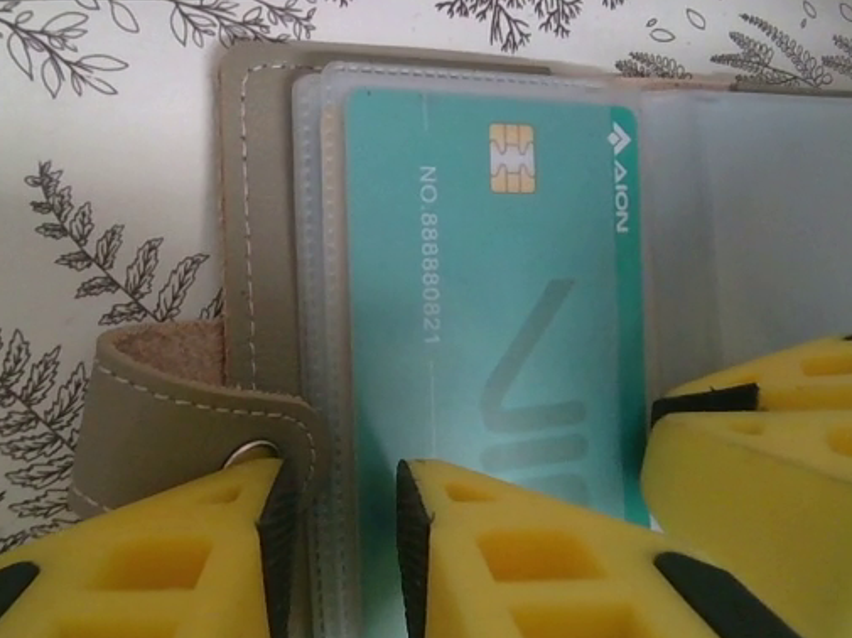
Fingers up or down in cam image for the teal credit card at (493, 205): Up
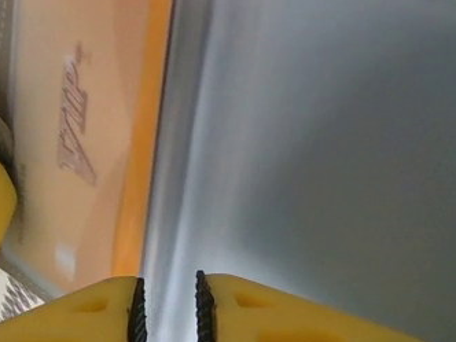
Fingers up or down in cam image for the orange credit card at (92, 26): Up
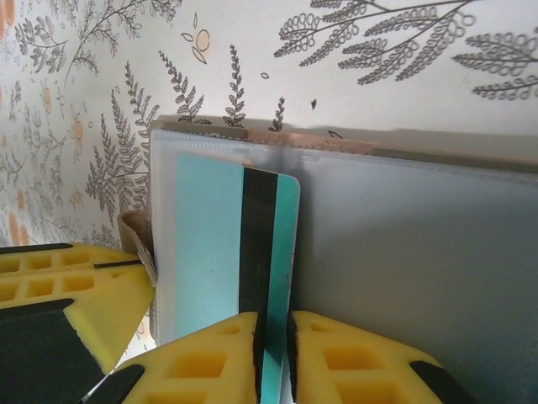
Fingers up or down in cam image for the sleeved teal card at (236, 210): Up
